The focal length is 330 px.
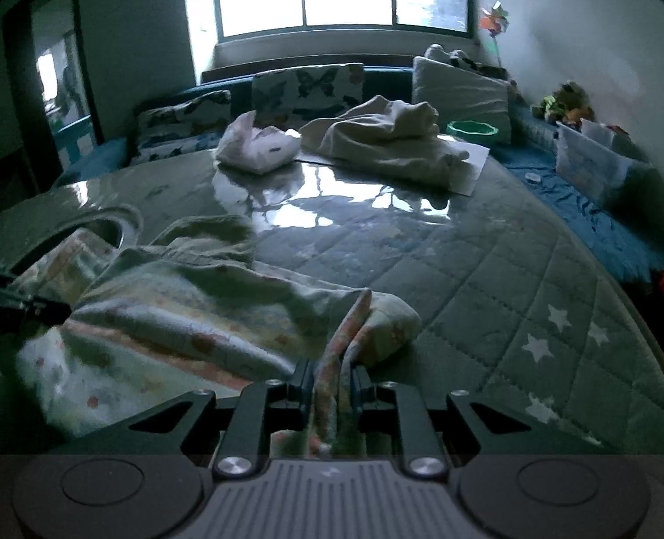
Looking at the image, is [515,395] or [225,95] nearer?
[515,395]

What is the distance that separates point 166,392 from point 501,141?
1.843m

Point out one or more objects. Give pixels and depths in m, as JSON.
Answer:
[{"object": "quilted star-patterned table cover", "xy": [528, 295], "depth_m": 0.211}, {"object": "cream cloth", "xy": [388, 132], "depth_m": 0.408}]

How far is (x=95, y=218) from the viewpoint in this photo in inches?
14.85

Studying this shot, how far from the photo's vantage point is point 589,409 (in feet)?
0.440

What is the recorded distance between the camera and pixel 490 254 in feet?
0.830

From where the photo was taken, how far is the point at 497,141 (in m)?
1.498

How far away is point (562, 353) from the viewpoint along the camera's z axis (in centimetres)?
16.8

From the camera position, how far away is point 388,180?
37.1cm

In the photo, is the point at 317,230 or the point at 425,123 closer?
the point at 317,230

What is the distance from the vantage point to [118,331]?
17.1cm

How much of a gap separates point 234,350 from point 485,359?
0.141 m

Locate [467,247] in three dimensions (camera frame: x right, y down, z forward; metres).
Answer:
(0.115, -0.020, 0.262)

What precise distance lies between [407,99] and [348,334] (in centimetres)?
186.7

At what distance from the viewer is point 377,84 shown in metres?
1.612

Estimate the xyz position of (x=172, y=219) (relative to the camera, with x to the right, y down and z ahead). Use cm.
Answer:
(-18.0, -5.9, 33.7)

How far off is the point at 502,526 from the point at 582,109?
6.079 feet

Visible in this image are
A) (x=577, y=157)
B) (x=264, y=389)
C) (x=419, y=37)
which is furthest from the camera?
(x=419, y=37)
